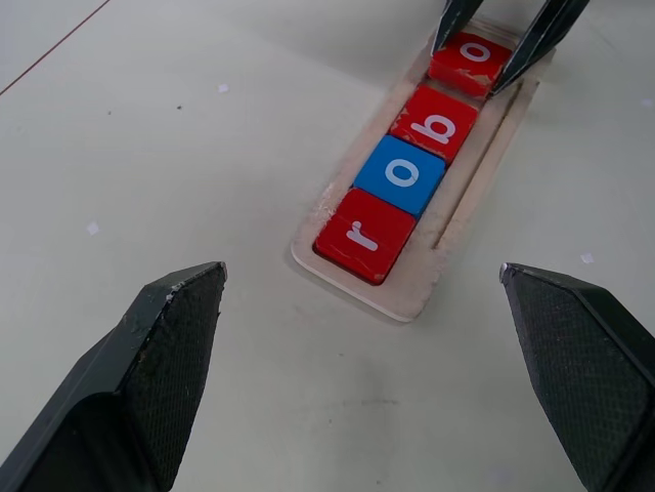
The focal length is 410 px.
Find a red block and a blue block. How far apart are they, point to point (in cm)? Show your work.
Red block: at (364, 236), depth ≈ 16.5 cm
Blue block: at (403, 174), depth ≈ 17.6 cm
Offset across the image ≈ 3.2 cm
Depth offset = 17.6 - 16.5 = 1.1 cm
Distance = √(offset across the image² + depth offset²) = √(3.2² + 1.1²) = 3.4 cm
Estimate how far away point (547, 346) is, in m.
0.08
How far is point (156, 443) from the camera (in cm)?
6.5
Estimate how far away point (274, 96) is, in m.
0.20
